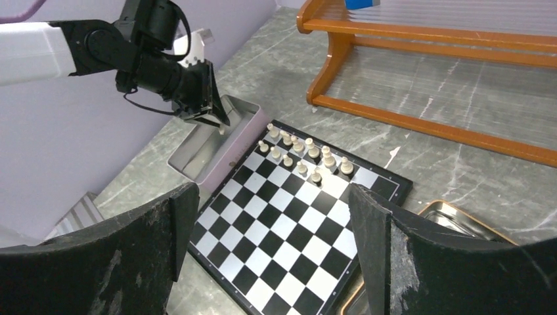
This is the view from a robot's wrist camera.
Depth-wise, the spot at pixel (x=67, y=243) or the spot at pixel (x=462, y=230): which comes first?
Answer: spot at pixel (x=67, y=243)
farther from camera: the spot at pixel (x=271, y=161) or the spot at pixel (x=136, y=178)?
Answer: spot at pixel (x=136, y=178)
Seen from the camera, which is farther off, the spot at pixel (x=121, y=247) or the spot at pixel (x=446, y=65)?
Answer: spot at pixel (x=446, y=65)
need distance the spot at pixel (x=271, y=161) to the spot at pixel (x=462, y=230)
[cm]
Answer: 30.5
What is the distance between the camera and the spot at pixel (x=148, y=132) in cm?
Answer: 70.7
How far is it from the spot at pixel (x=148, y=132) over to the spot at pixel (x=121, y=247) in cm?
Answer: 69.8
